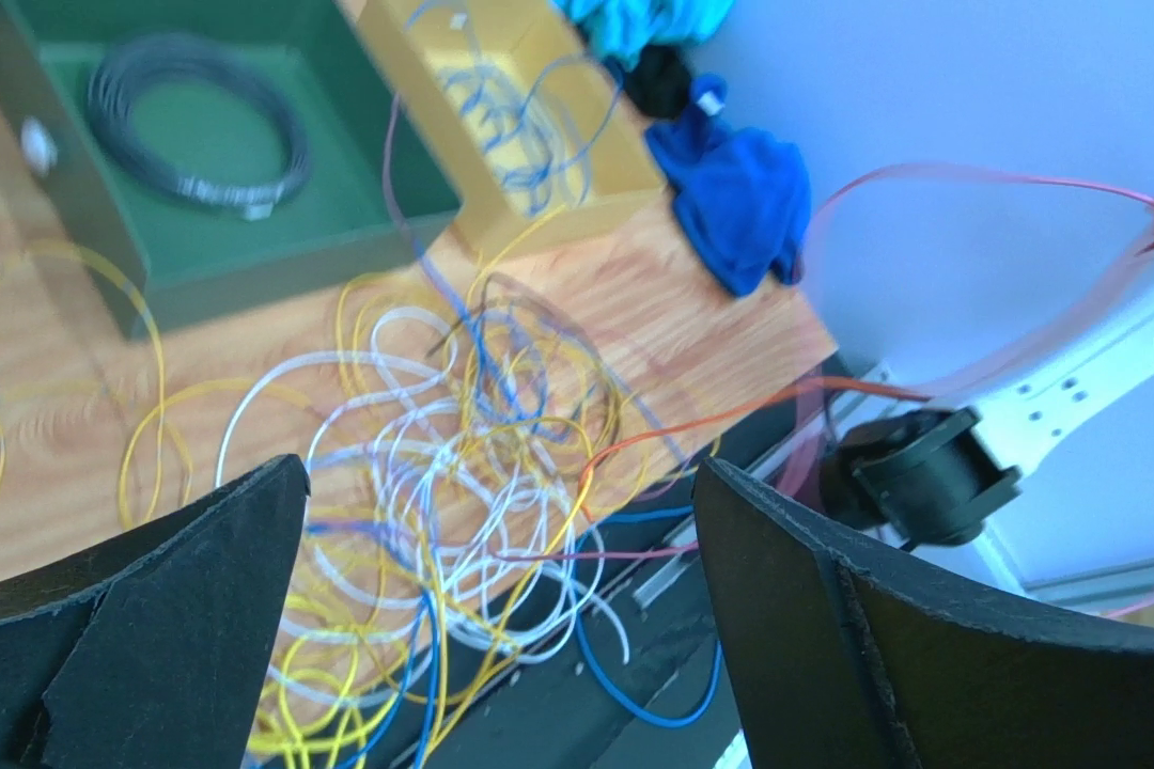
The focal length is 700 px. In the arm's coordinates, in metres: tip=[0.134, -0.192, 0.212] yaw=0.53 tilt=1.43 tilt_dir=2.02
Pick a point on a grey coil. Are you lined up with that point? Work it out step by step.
Grey coil: at (167, 57)
Spot straight below the gripper: (245, 639)
Gap right in the image ≈ -0.111 m
Gap up in the image ≈ 0.313 m
Image right, in the arm's axes = (cos(yaw), sin(yaw)) = (cos(0.53), sin(0.53)) = (0.863, 0.506)
Image up, in the arm's axes = (-sin(yaw), cos(yaw)) = (-0.506, 0.863)
Move = gap right × image right + gap up × image up = -0.111 × (0.863, 0.506) + 0.313 × (-0.506, 0.863) = (-0.254, 0.214) m
Goal = tip + move = (0.134, -0.192) + (-0.254, 0.214) = (-0.120, 0.022) m
Length of the move = √((-0.254)² + 0.214²) = 0.332 m
Lined up (within 0.02 m)? 0.332 ≥ 0.02, so no
